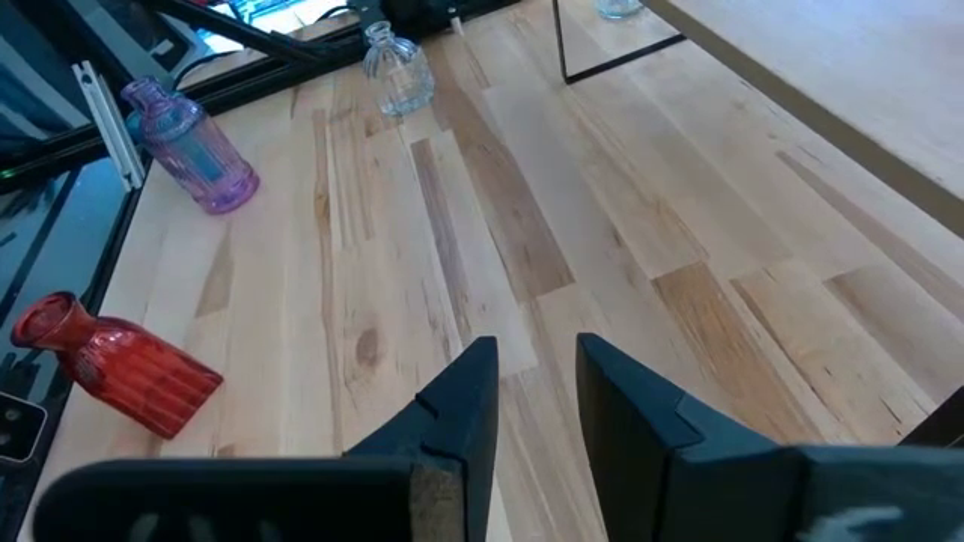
Input: For the gripper to line up with the red vase at (131, 369), what vertical move in the gripper's own frame is needed, in centimetres?
Output: down by 11.1
Input: If the gripper were to line up with the red vase at (131, 369), would it shift left or right?
Output: left
Input: From the fingertips, how far forward (along the gripper axis) is the red vase at (131, 369), in centimetres? Leave out the unit.
Output: 17.0
